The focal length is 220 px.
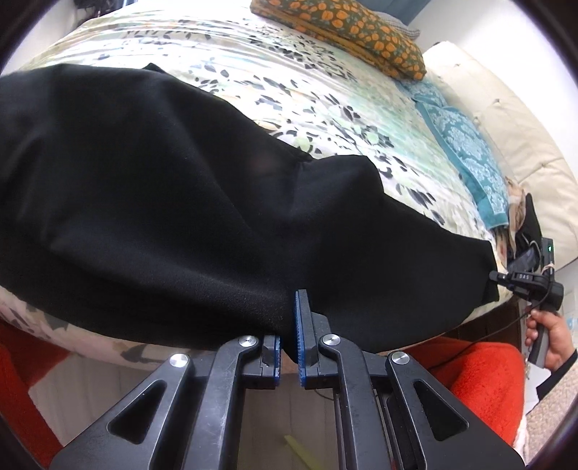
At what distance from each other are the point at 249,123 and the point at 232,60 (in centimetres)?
24.8

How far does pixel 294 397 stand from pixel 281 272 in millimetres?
573

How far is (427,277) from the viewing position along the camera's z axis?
0.774 feet

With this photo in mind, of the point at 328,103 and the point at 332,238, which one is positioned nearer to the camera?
the point at 332,238

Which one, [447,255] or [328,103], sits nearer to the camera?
[447,255]

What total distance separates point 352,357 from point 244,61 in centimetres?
45.8

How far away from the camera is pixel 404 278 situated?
217mm

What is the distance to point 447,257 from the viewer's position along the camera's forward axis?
10.90 inches

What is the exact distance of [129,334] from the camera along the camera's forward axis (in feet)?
0.327

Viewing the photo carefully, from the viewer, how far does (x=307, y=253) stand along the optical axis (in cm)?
16.5

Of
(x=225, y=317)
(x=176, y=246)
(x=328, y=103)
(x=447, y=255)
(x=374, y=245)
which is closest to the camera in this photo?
(x=225, y=317)

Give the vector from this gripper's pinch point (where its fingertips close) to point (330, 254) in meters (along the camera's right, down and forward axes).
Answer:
(0.036, -0.023, 0.045)

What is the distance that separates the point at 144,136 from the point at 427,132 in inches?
34.86

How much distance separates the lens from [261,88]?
28.3 centimetres

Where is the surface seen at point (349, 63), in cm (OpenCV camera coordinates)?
(25.6, -70.9, 66.8)

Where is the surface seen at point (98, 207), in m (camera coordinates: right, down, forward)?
(-0.125, -0.021, 0.108)

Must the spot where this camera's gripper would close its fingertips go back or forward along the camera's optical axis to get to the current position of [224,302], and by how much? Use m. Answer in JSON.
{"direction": "back", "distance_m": 0.034}

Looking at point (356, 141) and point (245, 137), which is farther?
point (356, 141)

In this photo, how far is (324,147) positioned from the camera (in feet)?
0.857

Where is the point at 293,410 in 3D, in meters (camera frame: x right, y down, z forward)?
(0.022, 0.493, 0.508)

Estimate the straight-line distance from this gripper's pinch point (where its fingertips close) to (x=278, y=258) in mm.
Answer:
34

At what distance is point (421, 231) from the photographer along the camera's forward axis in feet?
0.888

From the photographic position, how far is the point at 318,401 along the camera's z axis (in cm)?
54.5

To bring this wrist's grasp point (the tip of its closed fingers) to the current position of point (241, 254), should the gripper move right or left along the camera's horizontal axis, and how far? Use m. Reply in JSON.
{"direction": "left", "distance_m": 0.029}

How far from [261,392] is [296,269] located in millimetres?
531

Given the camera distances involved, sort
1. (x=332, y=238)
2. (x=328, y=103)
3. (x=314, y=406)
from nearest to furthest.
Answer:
(x=332, y=238) < (x=328, y=103) < (x=314, y=406)

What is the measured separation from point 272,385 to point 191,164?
14.6 centimetres
